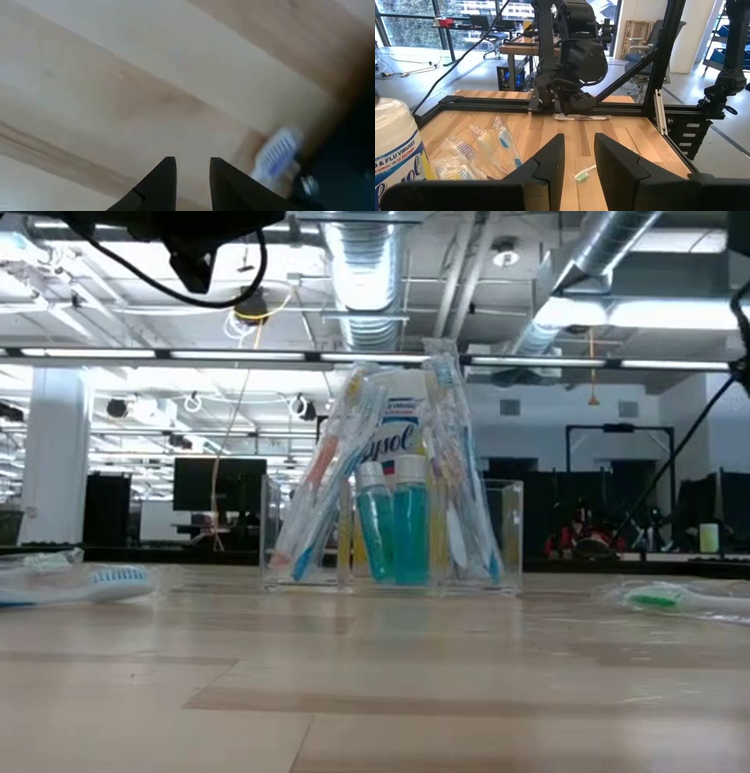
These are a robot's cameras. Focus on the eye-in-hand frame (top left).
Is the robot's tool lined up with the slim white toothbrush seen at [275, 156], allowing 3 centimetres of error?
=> no
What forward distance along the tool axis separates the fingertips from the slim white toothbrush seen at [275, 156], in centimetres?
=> 6.2
